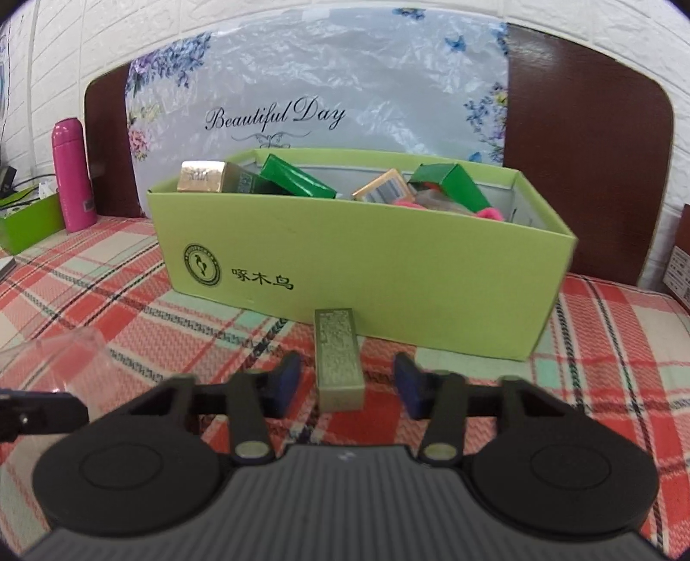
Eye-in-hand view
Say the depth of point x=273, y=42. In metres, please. approx. 0.261 m
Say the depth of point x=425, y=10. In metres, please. approx. 0.215 m
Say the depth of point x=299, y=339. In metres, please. approx. 0.200 m
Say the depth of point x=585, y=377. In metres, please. approx. 0.161 m
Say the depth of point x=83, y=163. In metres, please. approx. 0.376 m
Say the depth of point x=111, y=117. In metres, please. approx. 0.356 m
